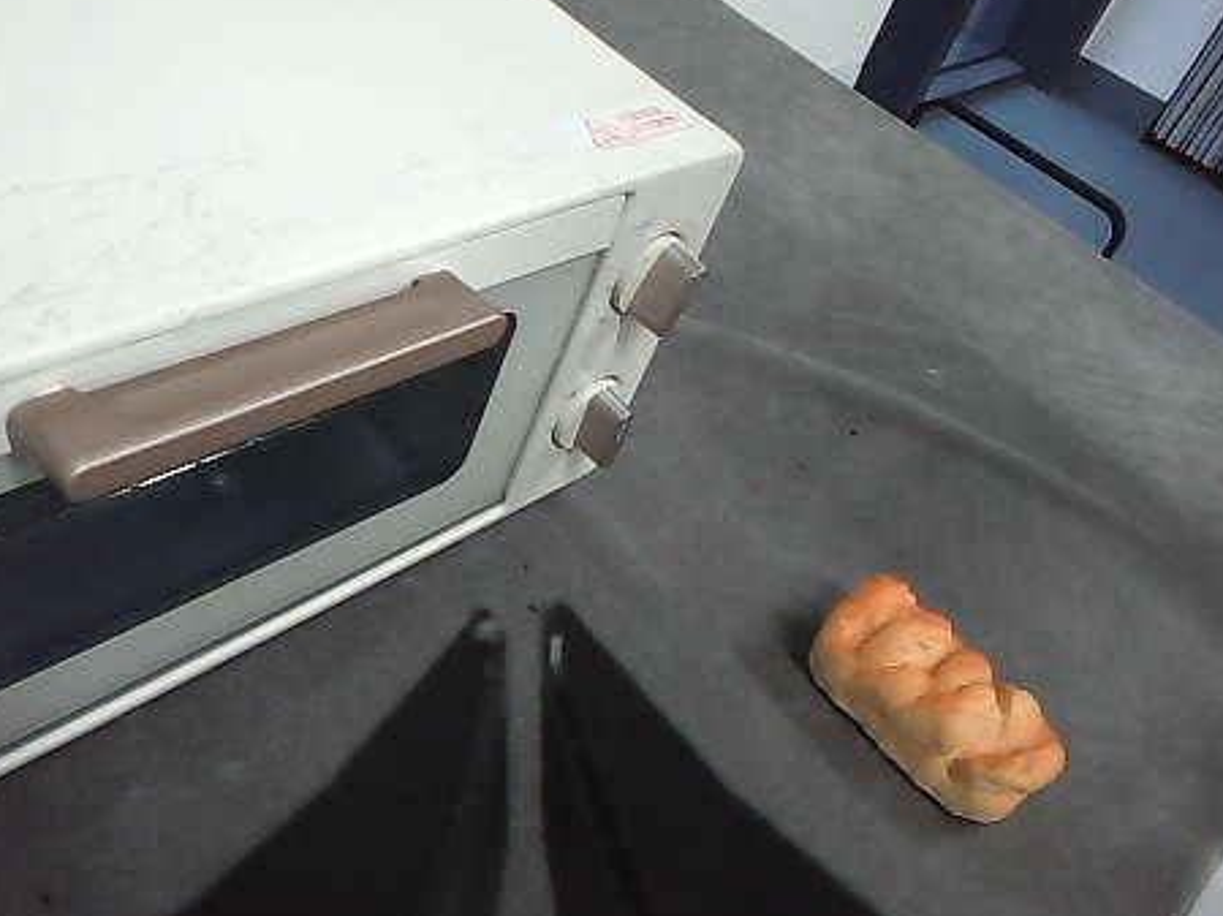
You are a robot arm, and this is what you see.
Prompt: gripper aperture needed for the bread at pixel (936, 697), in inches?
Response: 2.3 in

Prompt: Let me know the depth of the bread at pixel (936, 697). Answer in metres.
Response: 0.499 m

